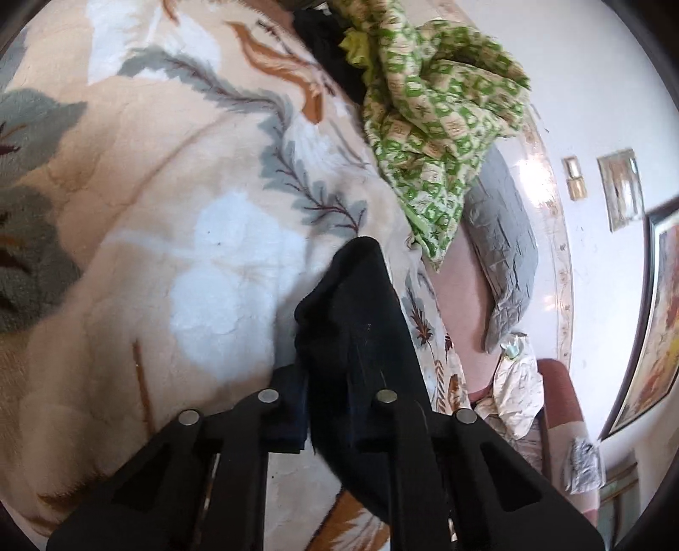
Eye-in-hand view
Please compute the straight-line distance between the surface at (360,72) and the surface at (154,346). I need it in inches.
21.7 inches
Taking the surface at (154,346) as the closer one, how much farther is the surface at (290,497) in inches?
0.9 inches
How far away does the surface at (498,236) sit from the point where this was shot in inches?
22.2 inches
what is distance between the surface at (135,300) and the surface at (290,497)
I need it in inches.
4.1 inches
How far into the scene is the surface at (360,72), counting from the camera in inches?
15.6 inches
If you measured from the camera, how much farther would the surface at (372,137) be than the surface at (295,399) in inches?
14.2 inches
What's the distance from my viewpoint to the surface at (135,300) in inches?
2.4 inches
